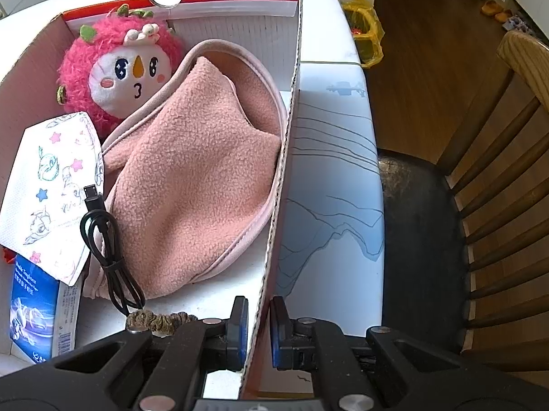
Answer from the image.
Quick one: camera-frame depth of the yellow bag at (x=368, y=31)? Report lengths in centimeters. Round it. About 106 centimeters
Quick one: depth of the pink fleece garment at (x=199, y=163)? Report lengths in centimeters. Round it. About 18 centimeters
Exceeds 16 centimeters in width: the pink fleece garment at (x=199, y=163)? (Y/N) N
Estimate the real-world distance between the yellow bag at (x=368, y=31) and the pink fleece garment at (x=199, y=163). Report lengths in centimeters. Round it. About 119 centimeters
